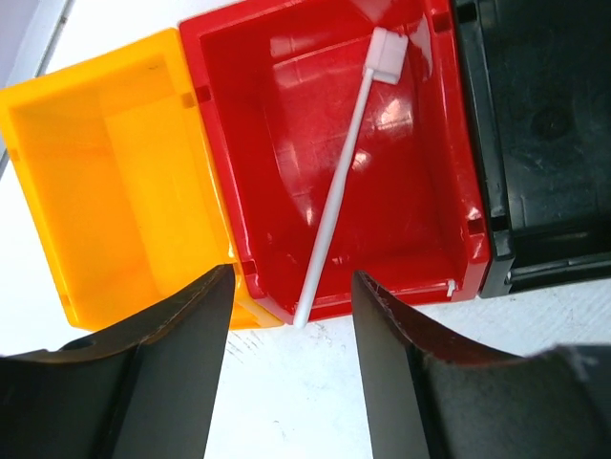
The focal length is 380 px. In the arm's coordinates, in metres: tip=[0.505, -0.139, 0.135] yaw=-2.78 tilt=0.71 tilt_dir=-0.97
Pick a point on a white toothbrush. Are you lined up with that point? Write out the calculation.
White toothbrush: pixel (387, 52)
Spot straight below the gripper: (321, 240)
Gap right in the image ≈ 0.032 m
Gap up in the image ≈ 0.107 m
Image right, in the arm's axes = (cos(yaw), sin(yaw)) = (cos(-2.78), sin(-2.78)) = (-0.935, -0.354)
Image up, in the arm's axes = (-sin(yaw), cos(yaw)) = (0.354, -0.935)
Move = gap right × image right + gap up × image up = 0.032 × (-0.935, -0.354) + 0.107 × (0.354, -0.935) = (0.008, -0.111) m
Target = tip + move = (0.505, -0.139) + (0.008, -0.111) = (0.513, -0.250) m
Distance to move = √(0.008² + (-0.111)²) = 0.111 m
Lined up (within 0.02 m)? 0.111 ≥ 0.02, so no
